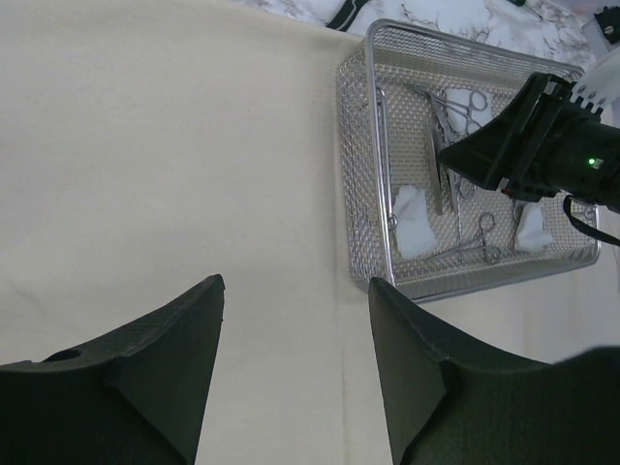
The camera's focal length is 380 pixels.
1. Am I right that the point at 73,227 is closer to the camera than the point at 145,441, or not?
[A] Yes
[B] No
[B] No
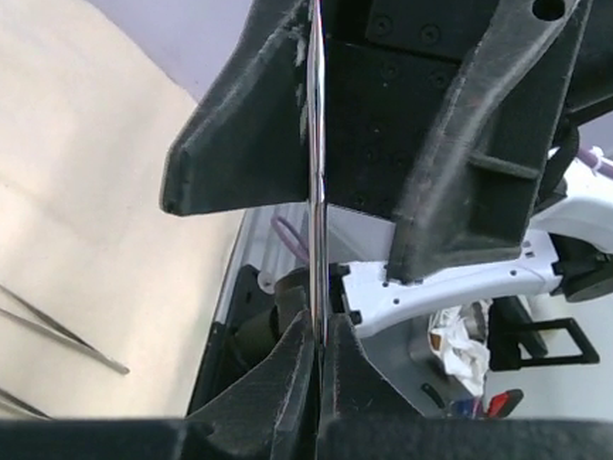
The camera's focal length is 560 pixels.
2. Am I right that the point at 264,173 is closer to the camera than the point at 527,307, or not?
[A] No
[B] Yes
[B] Yes
